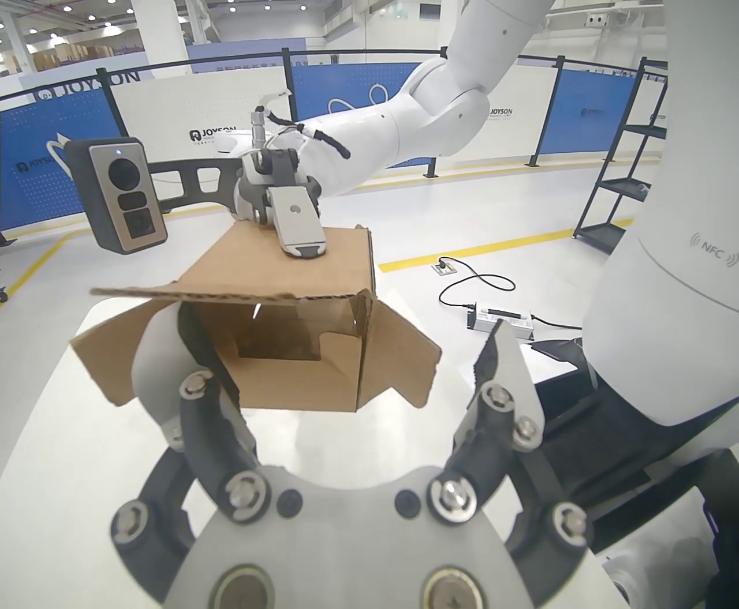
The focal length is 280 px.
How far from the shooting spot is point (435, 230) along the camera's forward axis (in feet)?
7.009

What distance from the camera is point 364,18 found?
3.879 metres

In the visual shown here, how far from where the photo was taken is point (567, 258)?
1.770m

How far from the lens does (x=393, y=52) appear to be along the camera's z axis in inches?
96.71

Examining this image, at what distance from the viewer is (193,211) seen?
266.4 centimetres

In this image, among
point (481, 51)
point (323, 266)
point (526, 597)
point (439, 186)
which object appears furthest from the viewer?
point (439, 186)

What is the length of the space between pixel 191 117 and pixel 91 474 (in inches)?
114.60

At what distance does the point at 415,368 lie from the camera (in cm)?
10.5

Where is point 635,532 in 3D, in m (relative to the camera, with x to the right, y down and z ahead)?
(0.504, 0.398, 0.430)

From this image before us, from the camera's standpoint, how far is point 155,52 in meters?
2.745

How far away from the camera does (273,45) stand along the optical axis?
3043 millimetres

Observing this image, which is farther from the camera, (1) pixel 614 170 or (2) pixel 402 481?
(1) pixel 614 170

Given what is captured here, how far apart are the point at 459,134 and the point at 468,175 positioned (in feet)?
11.034

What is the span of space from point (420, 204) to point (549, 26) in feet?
14.174

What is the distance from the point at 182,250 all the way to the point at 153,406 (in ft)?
7.774

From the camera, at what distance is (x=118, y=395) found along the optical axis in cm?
10.1

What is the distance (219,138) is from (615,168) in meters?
4.732

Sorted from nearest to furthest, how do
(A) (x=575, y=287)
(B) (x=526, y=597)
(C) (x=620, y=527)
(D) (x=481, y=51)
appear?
(B) (x=526, y=597)
(D) (x=481, y=51)
(C) (x=620, y=527)
(A) (x=575, y=287)

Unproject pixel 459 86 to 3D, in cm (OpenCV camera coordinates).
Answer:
(13.7, -28.8, 34.2)

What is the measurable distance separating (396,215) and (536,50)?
175.03 inches

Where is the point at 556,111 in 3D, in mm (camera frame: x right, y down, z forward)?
(2412, -2356, 3071)

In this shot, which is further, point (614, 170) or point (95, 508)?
point (614, 170)

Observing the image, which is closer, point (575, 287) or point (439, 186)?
point (575, 287)
